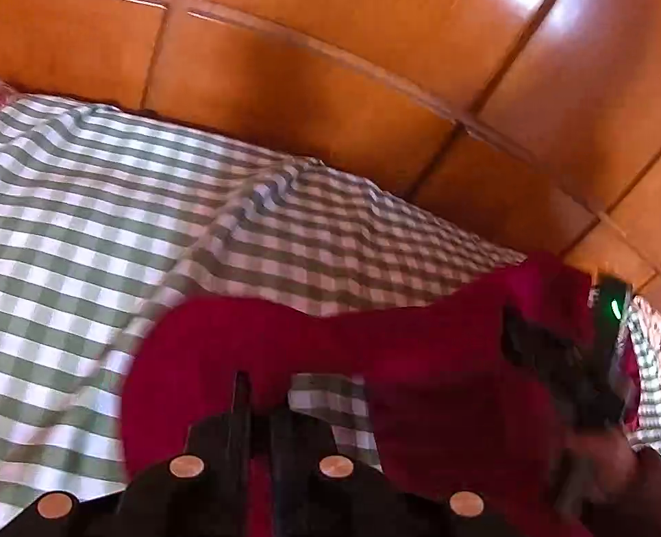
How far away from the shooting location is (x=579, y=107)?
0.514 m

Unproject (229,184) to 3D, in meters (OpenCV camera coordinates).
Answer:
(-0.100, -0.085, 0.404)

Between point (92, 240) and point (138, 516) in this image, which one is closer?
point (138, 516)

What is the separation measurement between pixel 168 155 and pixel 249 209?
0.377 ft

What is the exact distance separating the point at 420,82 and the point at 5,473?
0.562 meters

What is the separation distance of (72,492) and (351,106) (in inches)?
19.48

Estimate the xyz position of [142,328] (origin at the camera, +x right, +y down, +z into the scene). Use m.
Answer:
(-0.127, 0.041, 0.261)

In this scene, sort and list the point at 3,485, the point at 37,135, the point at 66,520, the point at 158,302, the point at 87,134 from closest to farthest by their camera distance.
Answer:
the point at 66,520 → the point at 3,485 → the point at 158,302 → the point at 37,135 → the point at 87,134

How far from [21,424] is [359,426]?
24.5 cm

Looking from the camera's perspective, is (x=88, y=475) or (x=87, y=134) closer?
(x=88, y=475)

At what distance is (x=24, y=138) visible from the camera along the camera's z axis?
12.17 inches

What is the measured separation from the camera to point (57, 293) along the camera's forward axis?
9.74 inches

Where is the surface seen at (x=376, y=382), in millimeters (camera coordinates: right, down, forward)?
(41, 96, 346)

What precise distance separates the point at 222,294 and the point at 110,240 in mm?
100

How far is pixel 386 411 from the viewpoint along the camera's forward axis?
334 millimetres

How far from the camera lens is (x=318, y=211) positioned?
1.481ft

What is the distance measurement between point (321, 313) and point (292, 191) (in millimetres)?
160

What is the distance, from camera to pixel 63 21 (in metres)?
0.342

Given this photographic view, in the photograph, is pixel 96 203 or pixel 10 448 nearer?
pixel 10 448

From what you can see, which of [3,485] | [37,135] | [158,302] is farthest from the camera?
[37,135]

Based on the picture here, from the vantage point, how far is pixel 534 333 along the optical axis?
1.089 feet

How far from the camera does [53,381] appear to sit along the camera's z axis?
213mm

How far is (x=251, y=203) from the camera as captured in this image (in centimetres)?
38.2
